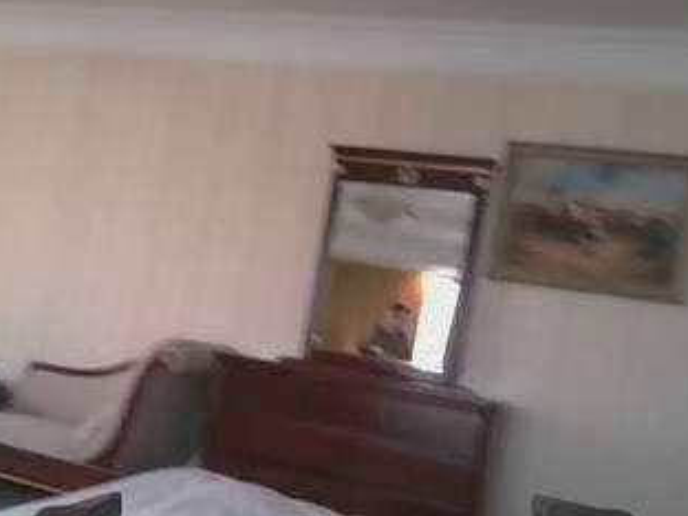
Please report the distance between the lens and the spot at pixel <320, 71>.

In this image, the depth of the spot at pixel <320, 71> is roughly 404 cm.

Is it more than 500 cm from the camera to the spot at pixel <58, 210>? Write 1 for yes and 0 for no.

0

distance the spot at pixel <58, 210> and the spot at pixel <27, 358>

Measured in 3D, the distance from the spot at pixel <58, 210> to the spot at pixel <27, 358> is 75 cm.

I want to know how far the spot at pixel <43, 197> is from the camera.

The camera is separated from the spot at pixel <43, 197> by 430 cm.

